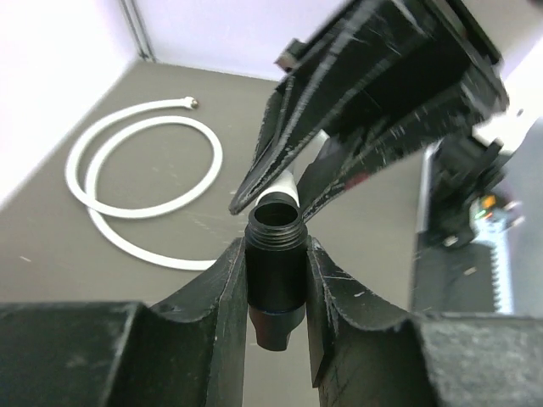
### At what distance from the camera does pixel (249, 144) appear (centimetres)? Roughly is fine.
Pixel (249, 144) sits about 65 centimetres away.

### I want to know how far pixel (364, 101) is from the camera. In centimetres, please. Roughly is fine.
I'd estimate 17 centimetres.

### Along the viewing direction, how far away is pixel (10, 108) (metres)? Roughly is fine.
0.59 metres from the camera.

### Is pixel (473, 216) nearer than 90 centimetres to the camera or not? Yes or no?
yes

